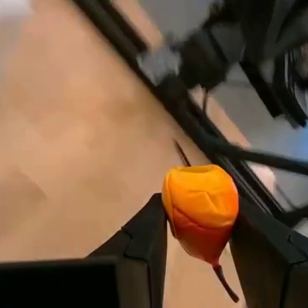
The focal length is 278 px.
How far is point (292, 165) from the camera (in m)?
0.50
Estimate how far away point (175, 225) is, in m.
0.09
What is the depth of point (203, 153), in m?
0.55
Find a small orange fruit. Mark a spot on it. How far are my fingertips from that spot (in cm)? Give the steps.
Where the fingertips would meet: pixel (198, 205), depth ≈ 11.0 cm
Small orange fruit: pixel (200, 205), depth ≈ 8.6 cm
Ahead = object depth − fingertip depth = 8.6 − 11.0 = -2.4 cm
Right of the fingertips ≈ -0.1 cm
Down from the fingertips ≈ -0.4 cm
Straight-line distance = √(ahead² + right² + down²) = √((-2.4)² + (-0.1)² + (-0.4)²) = 2.4 cm
